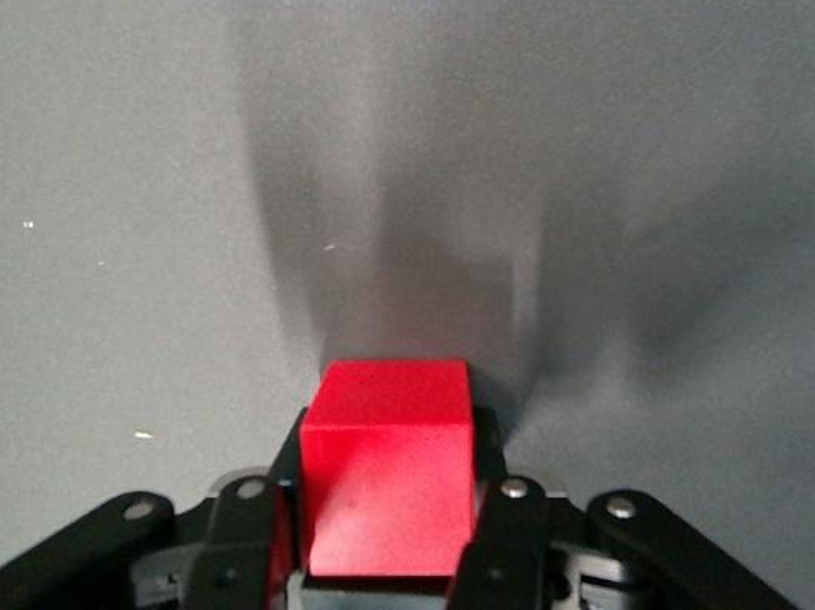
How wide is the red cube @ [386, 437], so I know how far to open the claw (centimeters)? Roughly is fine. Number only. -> 4
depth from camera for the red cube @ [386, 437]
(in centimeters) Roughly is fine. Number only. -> 13
